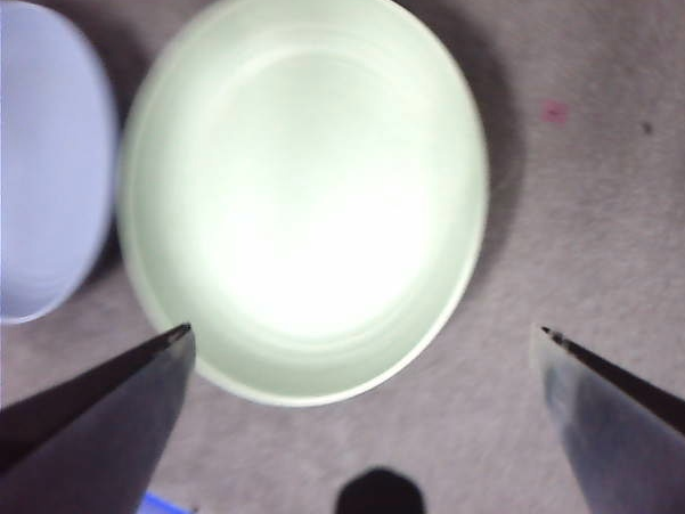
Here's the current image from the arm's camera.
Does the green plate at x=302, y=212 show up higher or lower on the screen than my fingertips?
In the frame, the green plate at x=302, y=212 appears higher than the fingertips.
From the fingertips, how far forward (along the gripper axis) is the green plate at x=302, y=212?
0.141 m or so.
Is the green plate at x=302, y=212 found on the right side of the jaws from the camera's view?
Nope
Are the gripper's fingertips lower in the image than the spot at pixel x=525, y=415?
Nope.
